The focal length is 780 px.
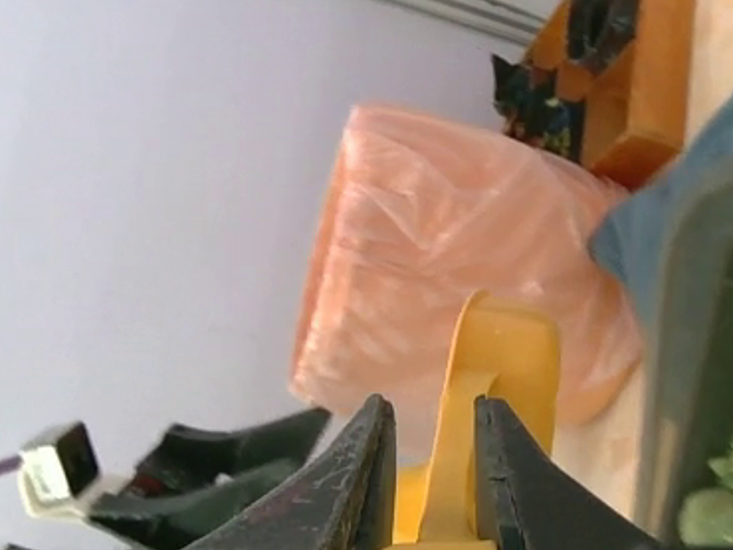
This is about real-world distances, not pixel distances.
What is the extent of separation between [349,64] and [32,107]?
0.357 metres

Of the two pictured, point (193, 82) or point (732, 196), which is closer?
point (732, 196)

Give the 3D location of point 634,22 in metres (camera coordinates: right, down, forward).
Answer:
(0.219, -0.206, 0.617)

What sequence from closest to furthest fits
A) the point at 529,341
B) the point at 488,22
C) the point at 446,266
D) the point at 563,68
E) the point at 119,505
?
the point at 529,341 → the point at 119,505 → the point at 446,266 → the point at 563,68 → the point at 488,22

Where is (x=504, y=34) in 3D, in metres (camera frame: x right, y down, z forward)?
(0.175, -0.304, 0.978)

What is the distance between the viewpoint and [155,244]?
2.993 feet

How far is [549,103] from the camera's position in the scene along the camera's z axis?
0.713 m

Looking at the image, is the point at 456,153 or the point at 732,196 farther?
the point at 456,153

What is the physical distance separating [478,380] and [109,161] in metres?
0.796

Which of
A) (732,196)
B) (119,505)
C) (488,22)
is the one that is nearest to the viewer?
(732,196)

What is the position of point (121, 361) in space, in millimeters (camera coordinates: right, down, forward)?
(-269, 97, 898)

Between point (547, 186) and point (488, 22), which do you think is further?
point (488, 22)

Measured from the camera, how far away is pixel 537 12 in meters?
0.968

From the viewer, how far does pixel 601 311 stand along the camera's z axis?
1.770ft

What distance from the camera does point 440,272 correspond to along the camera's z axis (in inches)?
20.49

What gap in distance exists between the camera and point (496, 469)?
3.90 inches

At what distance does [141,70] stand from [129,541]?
0.615 meters

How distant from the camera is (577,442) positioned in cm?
64.8

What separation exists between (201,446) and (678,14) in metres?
0.502

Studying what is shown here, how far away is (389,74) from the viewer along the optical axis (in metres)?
0.966

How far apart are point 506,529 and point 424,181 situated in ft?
1.459

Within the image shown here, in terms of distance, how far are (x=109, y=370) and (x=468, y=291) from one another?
520mm

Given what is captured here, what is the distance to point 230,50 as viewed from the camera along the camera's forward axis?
37.01 inches
